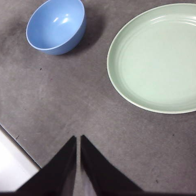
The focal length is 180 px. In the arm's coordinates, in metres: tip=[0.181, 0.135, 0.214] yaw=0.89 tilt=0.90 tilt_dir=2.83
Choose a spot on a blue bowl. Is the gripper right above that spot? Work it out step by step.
Blue bowl: pixel (57, 25)
Spot straight below the gripper: (129, 168)
Offset right in the picture ≈ -0.131 m
Offset up in the picture ≈ 0.324 m
Picture right, in the arm's axes = (cos(yaw), sin(yaw)) = (cos(0.89), sin(0.89)) = (0.629, 0.777)
Picture up, in the arm's axes = (-sin(yaw), cos(yaw)) = (-0.777, 0.629)
Move = offset right × picture right + offset up × picture up = -0.131 × (0.629, 0.777) + 0.324 × (-0.777, 0.629) = (-0.334, 0.102) m
New position = tip + move = (0.181, 0.135) + (-0.334, 0.102) = (-0.153, 0.237) m
Length of the move = √((-0.334)² + 0.102²) = 0.349 m
Lined up (within 0.02 m)? 0.349 ≥ 0.02, so no
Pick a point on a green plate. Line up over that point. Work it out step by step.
Green plate: pixel (160, 57)
Spot straight below the gripper: (129, 168)
Offset right in the picture ≈ 0.076 m
Offset up in the picture ≈ 0.183 m
Picture right, in the arm's axes = (cos(yaw), sin(yaw)) = (cos(0.89), sin(0.89)) = (0.629, 0.777)
Picture up, in the arm's axes = (-sin(yaw), cos(yaw)) = (-0.777, 0.629)
Move = offset right × picture right + offset up × picture up = 0.076 × (0.629, 0.777) + 0.183 × (-0.777, 0.629) = (-0.094, 0.174) m
New position = tip + move = (0.181, 0.135) + (-0.094, 0.174) = (0.087, 0.309) m
Length of the move = √((-0.094)² + 0.174²) = 0.198 m
Lined up before the move (within 0.02 m)? 0.198 ≥ 0.02, so no
